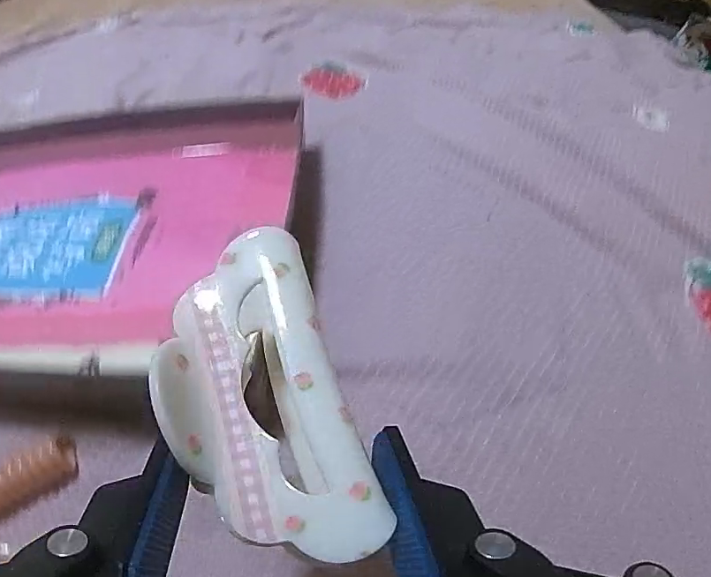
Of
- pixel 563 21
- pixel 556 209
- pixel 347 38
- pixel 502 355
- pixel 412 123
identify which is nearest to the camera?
pixel 502 355

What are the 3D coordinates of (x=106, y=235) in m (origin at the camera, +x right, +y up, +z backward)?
(-0.148, 0.033, -0.299)

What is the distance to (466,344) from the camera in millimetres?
242

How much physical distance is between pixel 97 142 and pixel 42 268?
0.423 ft

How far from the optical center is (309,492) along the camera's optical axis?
100mm

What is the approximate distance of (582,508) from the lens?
18.8 centimetres

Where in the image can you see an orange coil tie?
(3, 486)

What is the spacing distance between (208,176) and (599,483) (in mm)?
292

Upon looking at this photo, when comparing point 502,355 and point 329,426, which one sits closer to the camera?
point 329,426

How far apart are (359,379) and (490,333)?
66 millimetres

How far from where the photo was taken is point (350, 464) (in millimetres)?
99

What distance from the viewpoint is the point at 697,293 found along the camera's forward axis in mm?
264

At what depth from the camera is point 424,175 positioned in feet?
1.093

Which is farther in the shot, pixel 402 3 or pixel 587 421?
pixel 402 3

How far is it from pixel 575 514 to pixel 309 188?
0.233m

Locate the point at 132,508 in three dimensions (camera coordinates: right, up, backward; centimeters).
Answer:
(-3.6, -3.6, -7.8)

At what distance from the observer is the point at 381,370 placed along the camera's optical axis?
0.232 meters

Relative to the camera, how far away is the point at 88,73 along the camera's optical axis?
48.3 cm
